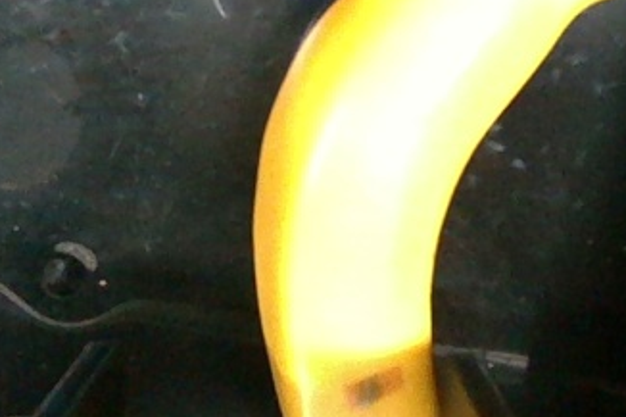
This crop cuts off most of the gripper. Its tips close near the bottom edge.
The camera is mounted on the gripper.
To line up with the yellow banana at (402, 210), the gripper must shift right.
